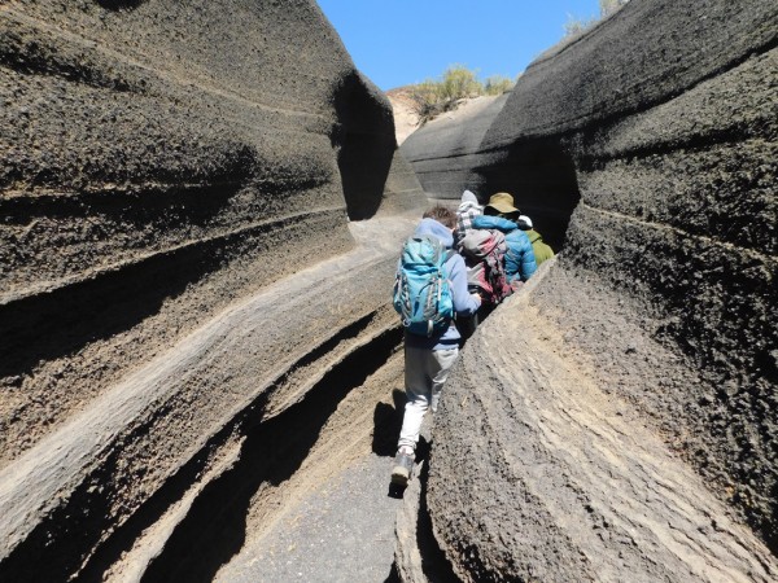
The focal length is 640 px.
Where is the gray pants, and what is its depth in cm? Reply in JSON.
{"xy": [423, 388], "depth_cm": 392.6}
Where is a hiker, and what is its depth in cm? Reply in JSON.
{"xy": [428, 325], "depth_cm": 353.3}
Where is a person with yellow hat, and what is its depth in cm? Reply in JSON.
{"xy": [512, 236], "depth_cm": 401.3}
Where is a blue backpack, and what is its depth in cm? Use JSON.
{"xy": [424, 286], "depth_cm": 344.4}
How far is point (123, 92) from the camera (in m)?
2.886
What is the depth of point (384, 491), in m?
4.131
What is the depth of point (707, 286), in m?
2.271
